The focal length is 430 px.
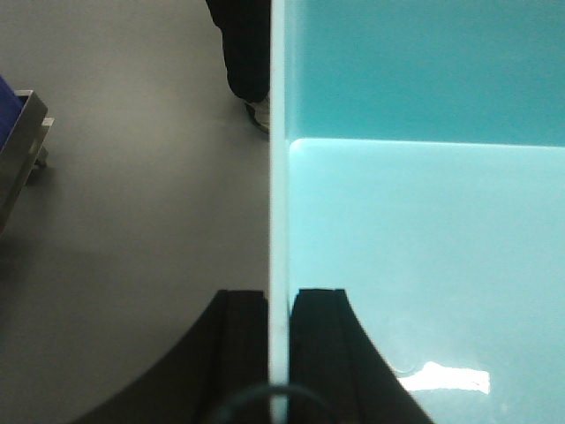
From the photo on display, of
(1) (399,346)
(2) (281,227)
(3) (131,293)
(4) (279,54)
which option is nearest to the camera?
(2) (281,227)

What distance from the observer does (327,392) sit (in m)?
0.077

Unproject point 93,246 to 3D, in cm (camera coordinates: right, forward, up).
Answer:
(-41.1, 99.7, -12.0)

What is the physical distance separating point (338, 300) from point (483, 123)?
0.167 m

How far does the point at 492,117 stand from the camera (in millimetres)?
224

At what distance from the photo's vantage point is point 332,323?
9.4 centimetres

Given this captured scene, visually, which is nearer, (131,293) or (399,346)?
(399,346)

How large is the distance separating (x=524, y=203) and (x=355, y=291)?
96mm

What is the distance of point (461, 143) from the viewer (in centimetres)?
23.5

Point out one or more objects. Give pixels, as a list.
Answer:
- steel shelf rail (22, 150)

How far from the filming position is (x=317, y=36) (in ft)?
0.688

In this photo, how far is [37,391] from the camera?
137.3 cm

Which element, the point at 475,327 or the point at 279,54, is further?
the point at 475,327

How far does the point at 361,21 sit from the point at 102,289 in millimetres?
1099

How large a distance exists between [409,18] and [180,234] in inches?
41.60

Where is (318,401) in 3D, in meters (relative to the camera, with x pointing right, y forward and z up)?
(0.008, 0.076, -0.036)

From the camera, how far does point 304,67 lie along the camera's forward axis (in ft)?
0.723

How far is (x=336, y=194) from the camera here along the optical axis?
22.8cm
